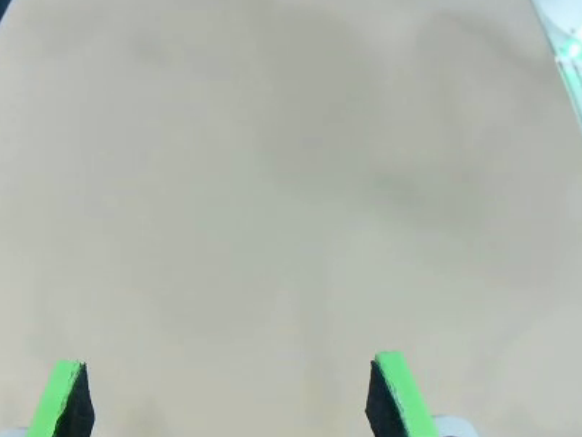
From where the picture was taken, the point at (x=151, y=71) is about 44.4 centimeters away.
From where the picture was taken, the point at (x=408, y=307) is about 36.7 centimeters away.
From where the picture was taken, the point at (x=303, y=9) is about 50.2 centimeters away.
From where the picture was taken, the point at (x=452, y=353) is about 35.4 centimeters away.
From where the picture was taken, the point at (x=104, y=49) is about 45.3 centimeters away.
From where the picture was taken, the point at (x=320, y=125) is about 43.4 centimeters away.
